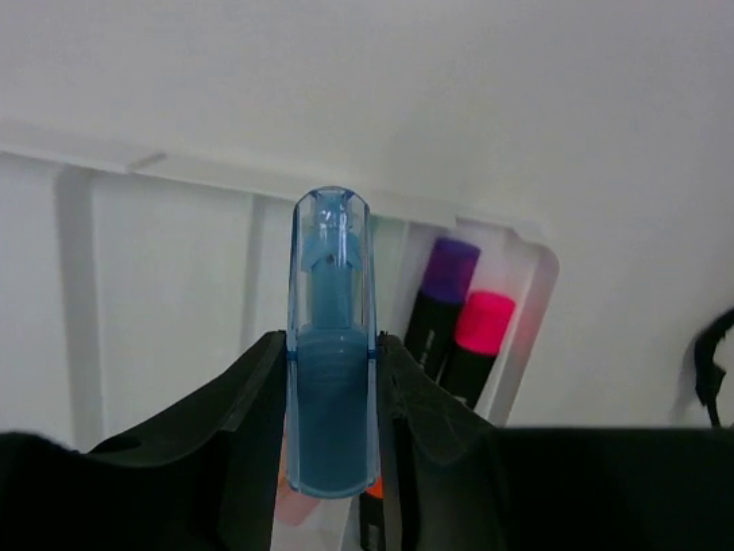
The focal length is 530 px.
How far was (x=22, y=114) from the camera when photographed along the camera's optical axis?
0.293 metres

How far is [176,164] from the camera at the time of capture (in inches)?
11.00

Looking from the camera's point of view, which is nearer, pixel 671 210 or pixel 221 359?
pixel 671 210

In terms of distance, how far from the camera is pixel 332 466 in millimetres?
142

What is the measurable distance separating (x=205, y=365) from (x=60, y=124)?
0.545ft

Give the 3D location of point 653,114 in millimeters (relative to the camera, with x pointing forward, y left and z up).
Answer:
(266, -143, 80)

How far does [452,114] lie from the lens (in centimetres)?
27.4

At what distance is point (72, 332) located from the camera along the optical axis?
1.076 ft

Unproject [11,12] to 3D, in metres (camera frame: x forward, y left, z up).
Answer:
(0.272, 0.187, 0.138)

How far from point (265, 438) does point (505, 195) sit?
0.222 m

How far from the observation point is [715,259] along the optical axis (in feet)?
0.956

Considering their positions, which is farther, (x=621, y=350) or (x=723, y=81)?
(x=621, y=350)

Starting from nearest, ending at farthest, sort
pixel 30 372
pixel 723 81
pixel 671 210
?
pixel 723 81 → pixel 671 210 → pixel 30 372

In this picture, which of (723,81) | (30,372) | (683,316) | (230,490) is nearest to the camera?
(230,490)

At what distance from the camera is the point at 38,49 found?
278 millimetres

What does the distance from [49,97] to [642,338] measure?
0.366 metres

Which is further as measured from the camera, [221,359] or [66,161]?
[221,359]

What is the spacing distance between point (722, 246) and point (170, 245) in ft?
1.016

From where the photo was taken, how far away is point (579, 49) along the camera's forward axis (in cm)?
25.8

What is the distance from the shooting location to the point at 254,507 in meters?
0.091

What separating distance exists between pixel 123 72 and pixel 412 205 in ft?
0.559

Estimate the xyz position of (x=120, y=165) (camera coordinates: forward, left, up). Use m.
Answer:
(0.256, 0.121, 0.054)

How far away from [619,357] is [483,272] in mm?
101
